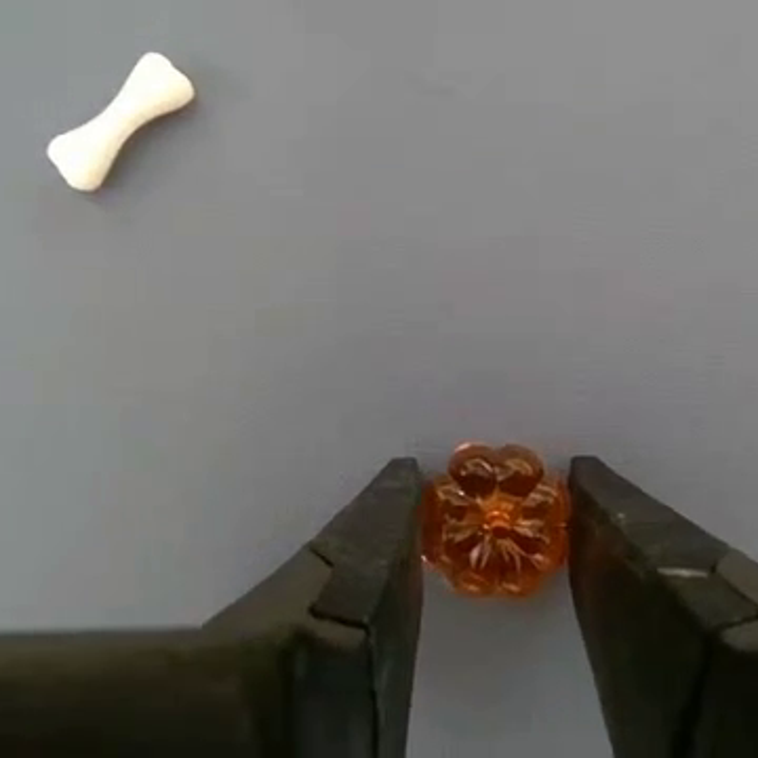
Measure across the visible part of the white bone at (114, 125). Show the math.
Actual span ≈ 2.3 cm
Edges: (61, 176), (176, 69)
Apparent span = sqrt((176 - 61)^2 + (176 - 69)^2) = 157 px
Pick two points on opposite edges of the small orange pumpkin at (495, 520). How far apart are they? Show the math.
Actual span ≈ 2.0 cm
Edges: (495, 447), (495, 594)
Apparent span = 594 - 447 = 147 px
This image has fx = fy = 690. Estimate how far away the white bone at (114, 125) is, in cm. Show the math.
Distance from the camera = focal length * actual span / apparent span = 690 * 2.3 / 157 = 10.1 cm
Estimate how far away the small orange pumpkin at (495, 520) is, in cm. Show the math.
Distance from the camera = focal length * actual span / apparent span = 690 * 2.0 / 147 = 9.4 cm
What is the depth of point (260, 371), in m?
0.10
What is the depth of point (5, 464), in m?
0.10
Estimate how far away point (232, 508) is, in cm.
10.1
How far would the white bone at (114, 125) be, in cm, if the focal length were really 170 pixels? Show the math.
Distance from the camera = focal length * actual span / apparent span = 170 * 2.3 / 157 = 2.5 cm
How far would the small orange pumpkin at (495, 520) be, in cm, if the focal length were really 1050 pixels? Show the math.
Distance from the camera = focal length * actual span / apparent span = 1050 * 2.0 / 147 = 14.3 cm
